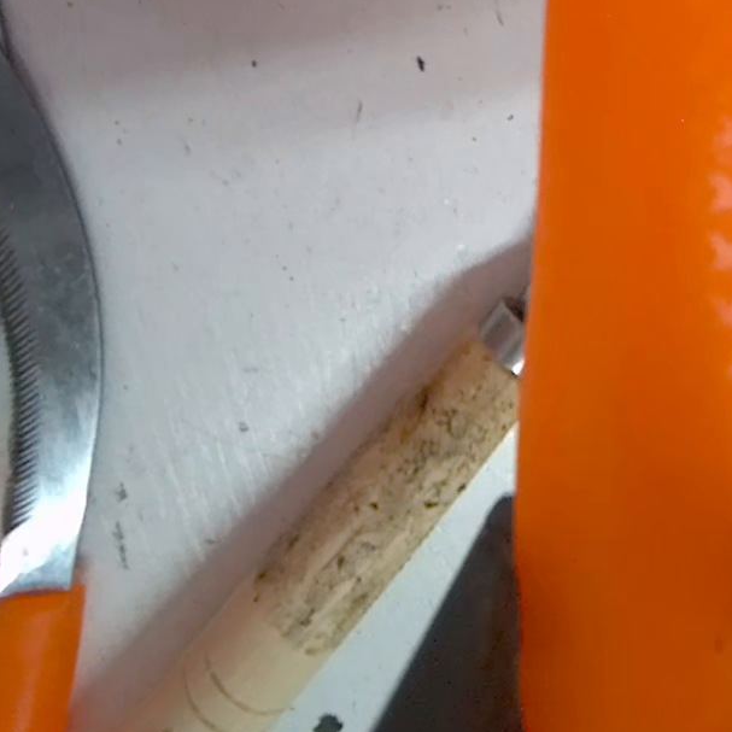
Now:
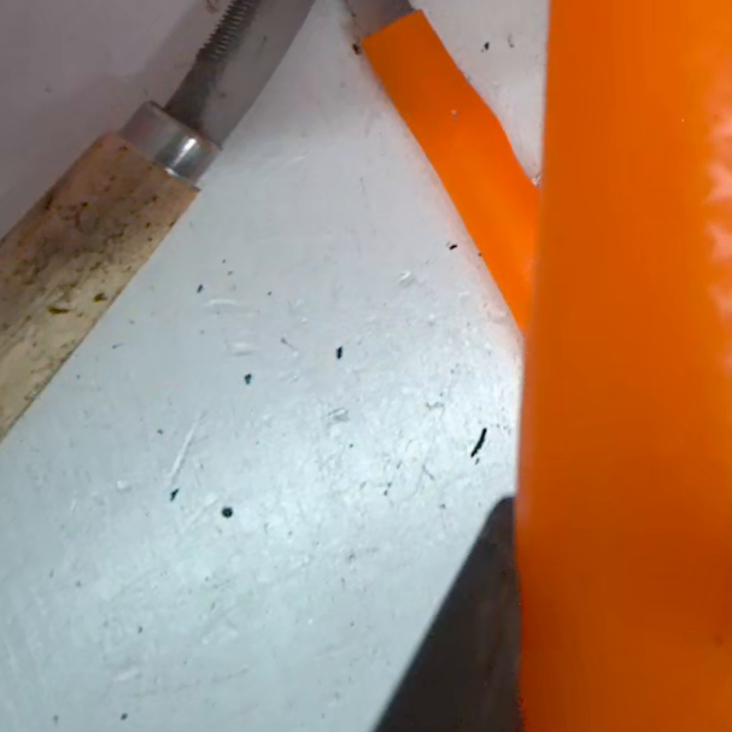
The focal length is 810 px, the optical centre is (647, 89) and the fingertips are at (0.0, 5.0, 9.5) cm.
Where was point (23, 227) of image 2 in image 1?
[402, 422]
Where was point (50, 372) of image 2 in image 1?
[415, 549]
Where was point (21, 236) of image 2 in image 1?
[401, 433]
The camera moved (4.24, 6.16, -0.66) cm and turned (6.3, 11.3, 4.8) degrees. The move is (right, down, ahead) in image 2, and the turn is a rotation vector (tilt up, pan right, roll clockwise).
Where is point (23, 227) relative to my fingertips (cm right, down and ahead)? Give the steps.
Match in image 1: (402, 422)
Lens distortion: small
With the camera's turn undone = (402, 422) rotated by (-6.3, -11.3, -4.8) degrees = (231, 596)
Disparity in y = 596 − 227 = 369 px
Pixels from centre = 596 − 89 = 507 px
Depth = (focal length × move down − pixels from centre × move ahead) / disparity = (810 × 6.16 − 507 × (-0.66)) / 369 = (4989.6 − (-334.62)) / 369 = 5324.22 / 369 = 14.4 cm
Right of the camera ≈ -11.1 cm
Down from the camera ≈ 2.3 cm
From the fingertips = (right, down, depth) − fingertips = (-11.1, 2.3, 14.4) − (0.0, 5.0, 9.5) = (-11.1, -2.7, 4.9) cm
Between the fingers? no
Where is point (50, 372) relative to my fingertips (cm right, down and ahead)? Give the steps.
Match in image 1: (415, 549)
Lens distortion: small
With the camera's turn undone = (415, 549) rotated by (-6.3, -11.3, -4.8) degrees = (254, 748)
Disparity in y = 748 − 372 = 376 px
Pixels from centre = 748 − 89 = 659 px
Depth = (focal length × move down − pixels from centre × move ahead) / disparity = (810 × 6.16 − 659 × (-0.66)) / 376 = (4989.6 − (-434.94)) / 376 = 5424.54 / 376 = 14.4 cm
Right of the camera ≈ -10.7 cm
Down from the camera ≈ 4.7 cm
From the fingertips = (right, down, depth) − fingertips = (-10.7, 4.7, 14.4) − (0.0, 5.0, 9.5) = (-10.7, -0.3, 4.9) cm
Between the fingers? no
